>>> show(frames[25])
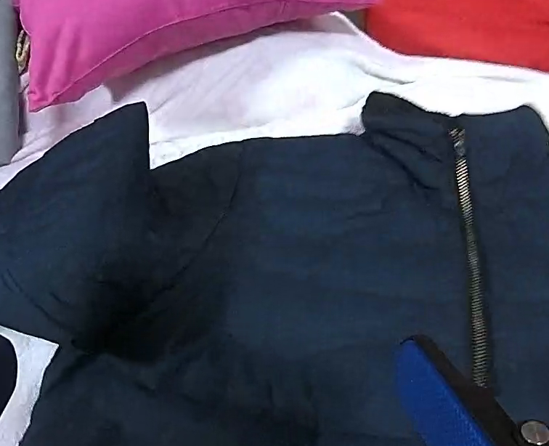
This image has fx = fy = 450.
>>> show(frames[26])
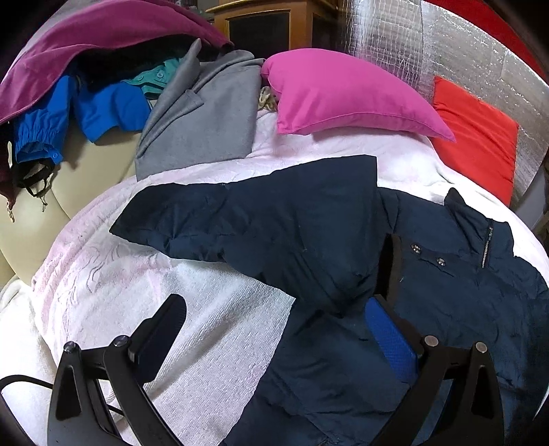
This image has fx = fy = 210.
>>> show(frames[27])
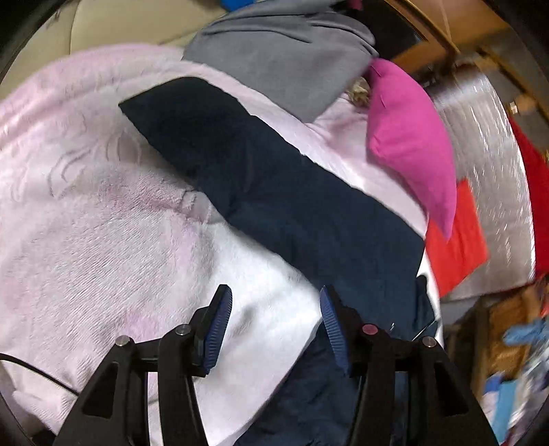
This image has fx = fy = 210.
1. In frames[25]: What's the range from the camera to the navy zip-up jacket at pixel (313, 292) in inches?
Depth: 10.7 inches.
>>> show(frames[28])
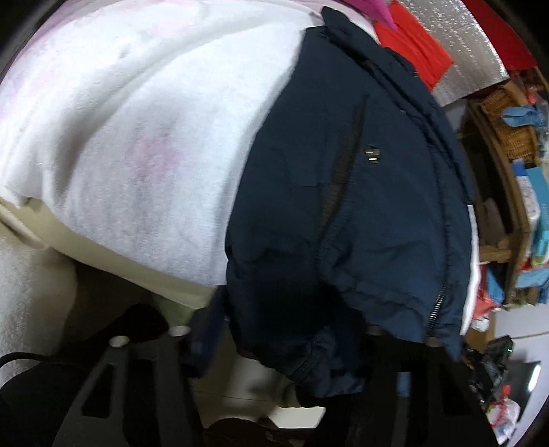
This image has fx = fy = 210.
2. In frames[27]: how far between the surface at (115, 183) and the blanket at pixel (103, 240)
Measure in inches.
roughly 1.9 inches
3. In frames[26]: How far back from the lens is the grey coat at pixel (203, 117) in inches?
Depth: 15.3 inches.
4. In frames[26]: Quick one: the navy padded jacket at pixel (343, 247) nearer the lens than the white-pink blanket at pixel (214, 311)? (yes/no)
Yes
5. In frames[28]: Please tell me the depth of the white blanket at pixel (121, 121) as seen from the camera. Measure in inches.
That's 3.3 inches.
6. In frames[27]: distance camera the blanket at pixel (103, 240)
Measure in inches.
I'd say 4.6 inches.
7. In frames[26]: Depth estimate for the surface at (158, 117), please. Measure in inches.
Maybe 14.7 inches.
